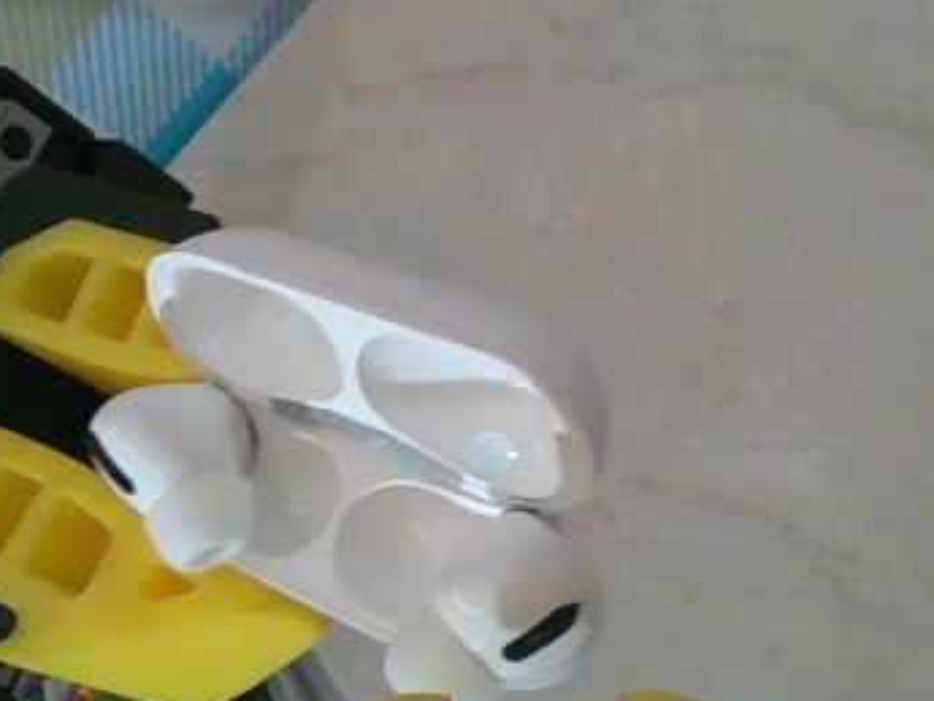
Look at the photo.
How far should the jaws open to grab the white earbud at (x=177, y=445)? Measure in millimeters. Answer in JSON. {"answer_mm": 16}
